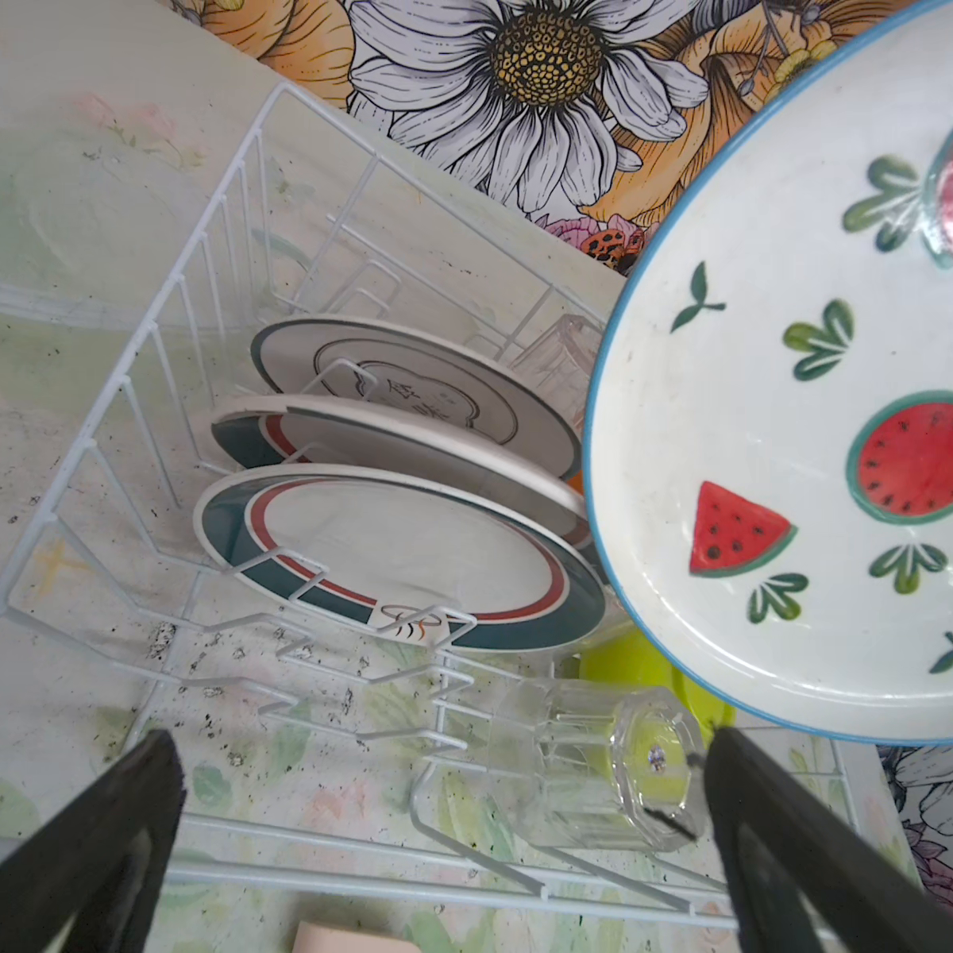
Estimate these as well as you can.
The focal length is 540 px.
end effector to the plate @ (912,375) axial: 3 in
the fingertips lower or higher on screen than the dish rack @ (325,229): lower
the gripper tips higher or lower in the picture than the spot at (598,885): higher
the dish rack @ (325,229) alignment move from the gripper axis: 4 in to the left, then 2 in up
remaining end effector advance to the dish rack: 16 in
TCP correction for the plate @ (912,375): 5 in to the right, then 2 in up
